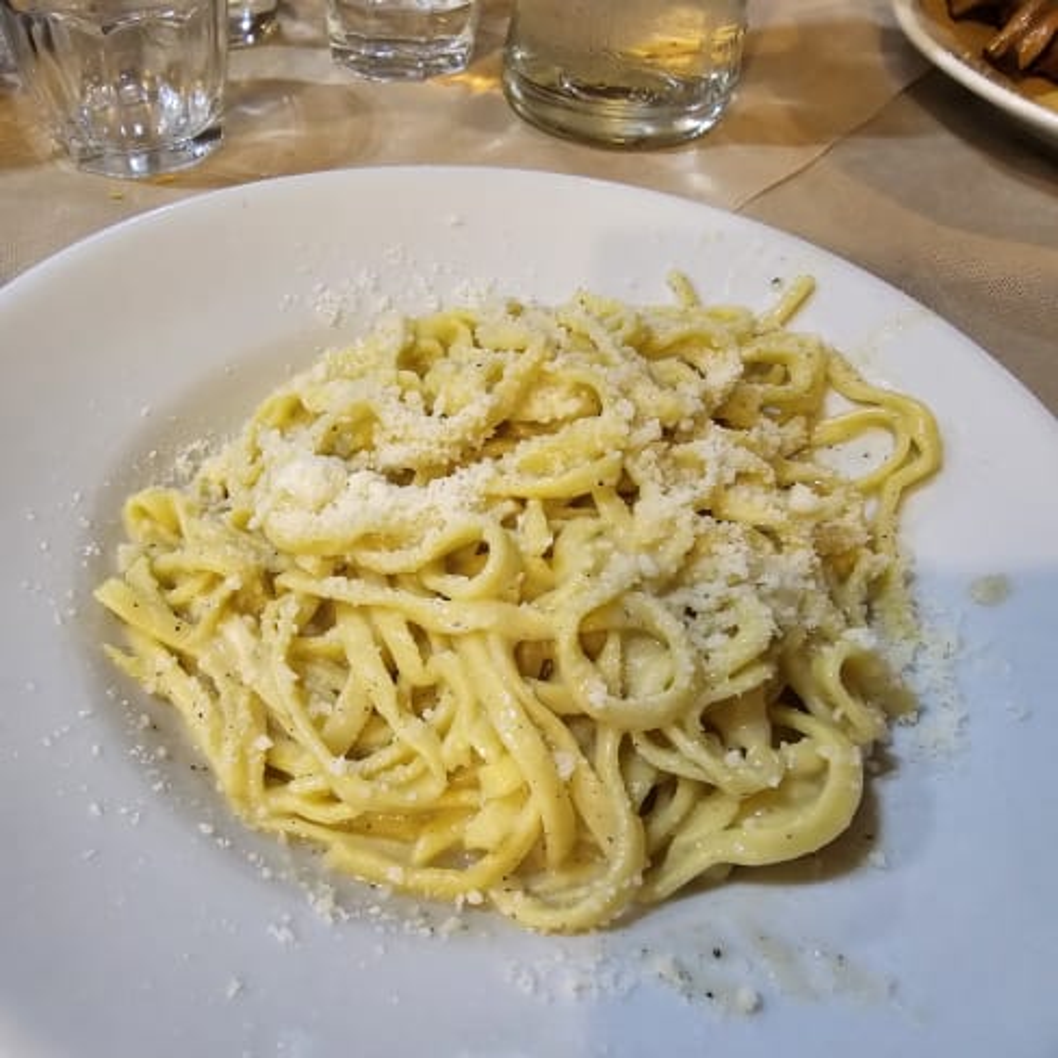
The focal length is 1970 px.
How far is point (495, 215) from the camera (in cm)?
48.7
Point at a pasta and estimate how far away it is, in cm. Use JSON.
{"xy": [540, 601], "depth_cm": 41.0}
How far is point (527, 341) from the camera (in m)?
0.449
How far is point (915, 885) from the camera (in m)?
0.369
